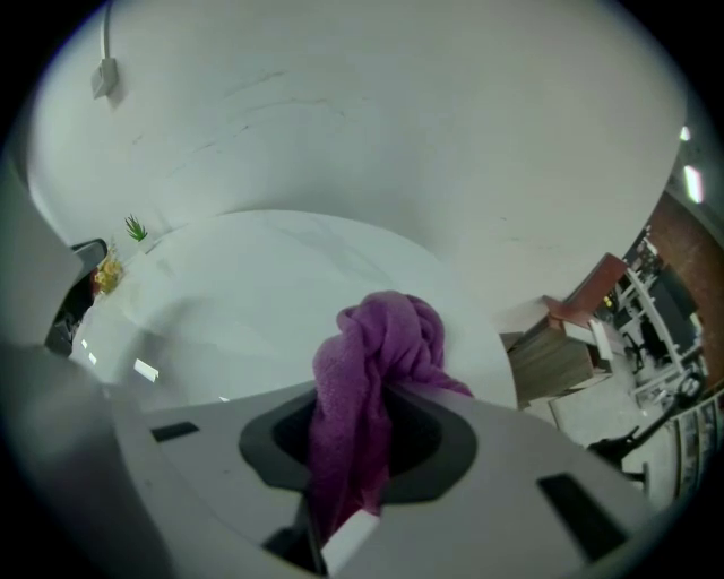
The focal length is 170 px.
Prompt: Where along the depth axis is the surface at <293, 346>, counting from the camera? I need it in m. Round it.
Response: It's 0.14 meters away.

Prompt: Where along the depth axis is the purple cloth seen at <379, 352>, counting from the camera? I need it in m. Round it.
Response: It's 0.10 meters away.

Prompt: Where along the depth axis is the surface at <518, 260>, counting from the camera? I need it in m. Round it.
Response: It's 0.43 meters away.

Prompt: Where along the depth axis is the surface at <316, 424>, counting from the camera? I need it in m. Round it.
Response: It's 0.07 meters away.

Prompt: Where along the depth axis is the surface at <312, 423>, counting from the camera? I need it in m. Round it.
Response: It's 0.07 meters away.

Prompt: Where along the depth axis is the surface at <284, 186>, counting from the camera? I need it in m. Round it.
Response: It's 0.32 meters away.

